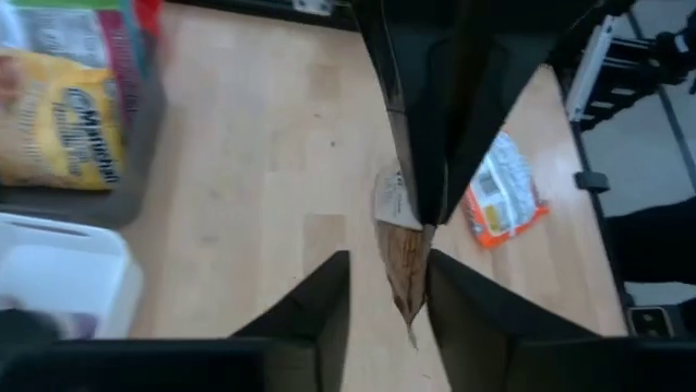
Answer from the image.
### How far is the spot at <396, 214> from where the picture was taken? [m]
0.114

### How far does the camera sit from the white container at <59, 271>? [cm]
32.6

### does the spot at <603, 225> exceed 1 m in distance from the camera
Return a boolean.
false

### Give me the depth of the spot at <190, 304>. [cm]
34.4

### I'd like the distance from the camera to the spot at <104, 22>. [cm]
29.5

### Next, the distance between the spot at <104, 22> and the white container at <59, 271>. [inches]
8.9

